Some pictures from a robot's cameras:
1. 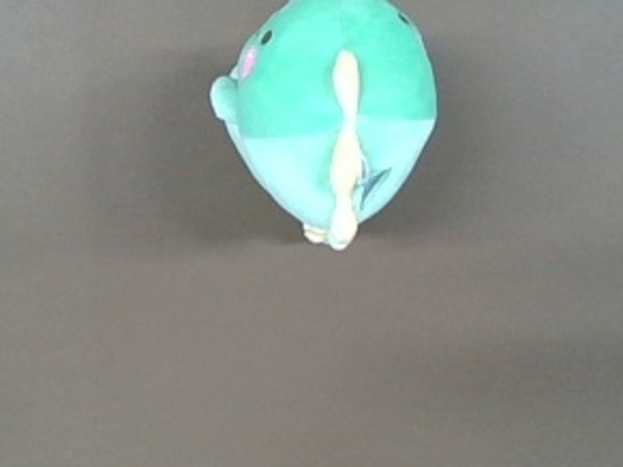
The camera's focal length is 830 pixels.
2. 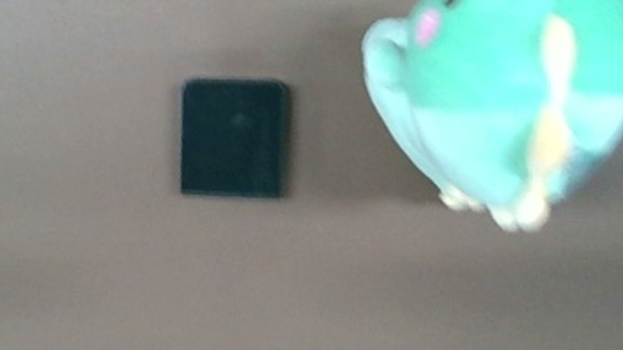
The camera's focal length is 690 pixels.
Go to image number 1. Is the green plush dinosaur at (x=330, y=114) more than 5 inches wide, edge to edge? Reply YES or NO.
NO
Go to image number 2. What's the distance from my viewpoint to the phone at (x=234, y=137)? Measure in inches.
Looks like 18.8 inches.
